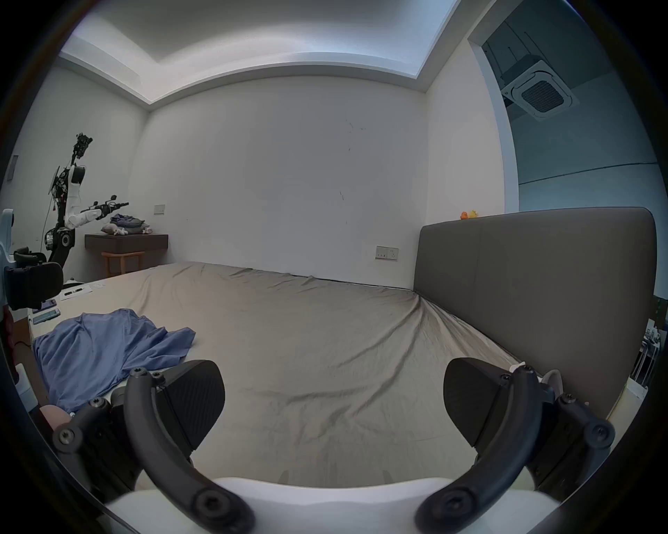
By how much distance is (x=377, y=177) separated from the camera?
1392 millimetres

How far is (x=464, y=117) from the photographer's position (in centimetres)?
79.7

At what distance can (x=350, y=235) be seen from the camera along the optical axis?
1.45 metres

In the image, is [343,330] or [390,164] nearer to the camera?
[343,330]

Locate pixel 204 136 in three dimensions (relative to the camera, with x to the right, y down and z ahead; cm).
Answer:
(-121.9, -122.4, 131.7)

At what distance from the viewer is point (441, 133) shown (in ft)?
3.65

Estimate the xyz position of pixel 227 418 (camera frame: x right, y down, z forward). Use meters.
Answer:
(-0.182, 0.258, 0.239)

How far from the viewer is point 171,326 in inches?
18.48

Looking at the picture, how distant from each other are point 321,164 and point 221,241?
1.02 meters

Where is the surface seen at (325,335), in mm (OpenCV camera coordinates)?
(-29, 220, 614)

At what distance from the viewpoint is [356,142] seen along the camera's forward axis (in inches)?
53.22

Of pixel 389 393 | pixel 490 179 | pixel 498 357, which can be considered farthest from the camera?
pixel 490 179

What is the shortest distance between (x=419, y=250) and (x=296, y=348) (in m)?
1.22

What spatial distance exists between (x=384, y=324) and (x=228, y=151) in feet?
5.75

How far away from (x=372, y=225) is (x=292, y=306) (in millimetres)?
901

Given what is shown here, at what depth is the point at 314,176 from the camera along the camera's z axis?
1.39 metres

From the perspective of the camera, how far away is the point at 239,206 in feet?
4.66

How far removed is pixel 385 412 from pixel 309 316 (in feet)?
1.65

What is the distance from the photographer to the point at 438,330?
2.294ft

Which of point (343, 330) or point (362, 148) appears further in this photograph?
point (362, 148)

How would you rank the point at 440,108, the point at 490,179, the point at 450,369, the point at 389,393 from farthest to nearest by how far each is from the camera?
the point at 440,108
the point at 490,179
the point at 389,393
the point at 450,369

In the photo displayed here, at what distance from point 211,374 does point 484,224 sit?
957 millimetres
